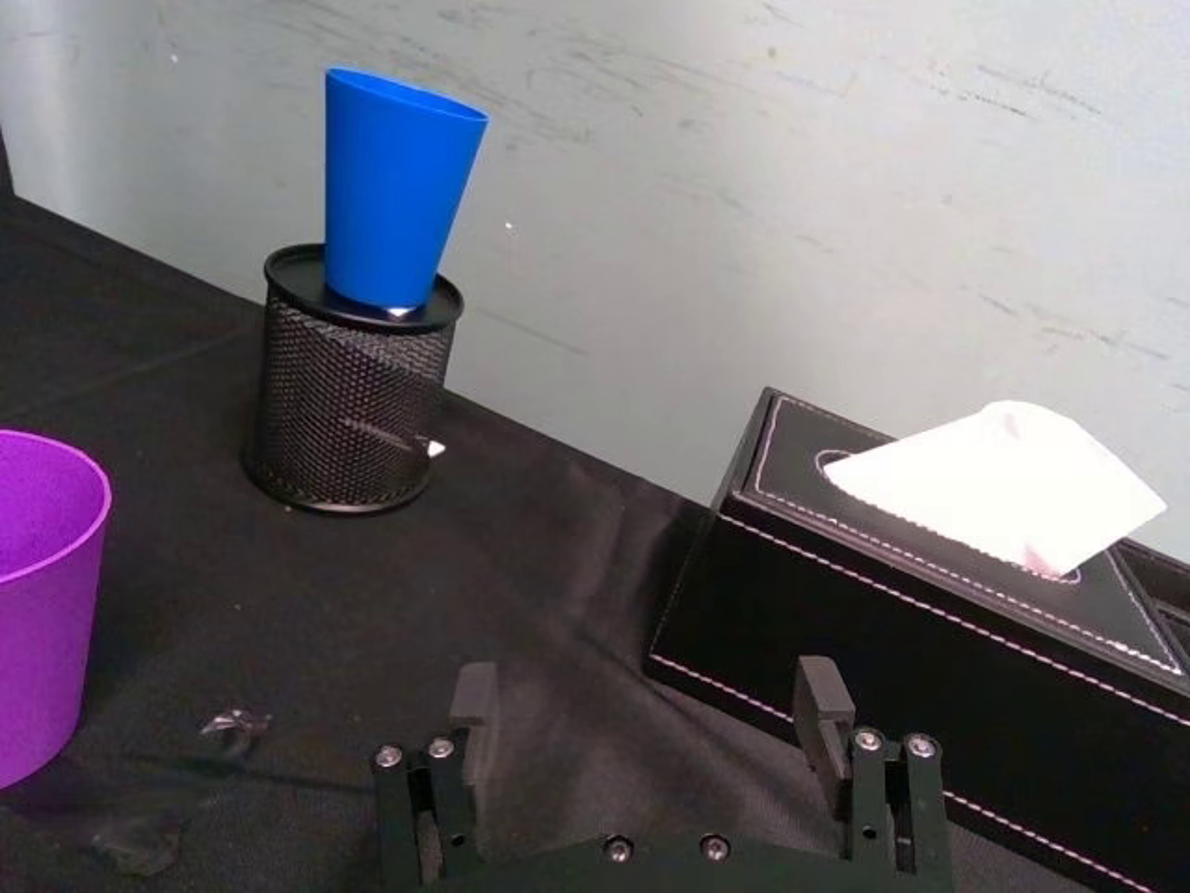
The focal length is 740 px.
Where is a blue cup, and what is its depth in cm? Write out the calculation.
Location: (402, 144)
Opposite edges: (326, 175), (454, 215)
Size in the image = √((454 − 326)² + (215 − 175)²) = 134 px
Physical size ≈ 5.0 cm
Depth = focal length × physical size / size in the image = 740 × 5.0 / 134 = 27.6 cm
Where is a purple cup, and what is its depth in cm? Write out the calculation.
Location: (56, 493)
Opposite edges: (55, 441), (55, 754)
Size in the image = 754 − 441 = 313 px
Physical size ≈ 8.7 cm
Depth = focal length × physical size / size in the image = 740 × 8.7 / 313 = 20.6 cm
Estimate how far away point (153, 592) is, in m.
0.27
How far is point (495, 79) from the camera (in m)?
0.64
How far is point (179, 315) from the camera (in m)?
0.44
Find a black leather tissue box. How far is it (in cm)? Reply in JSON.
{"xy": [1047, 683], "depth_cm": 24.7}
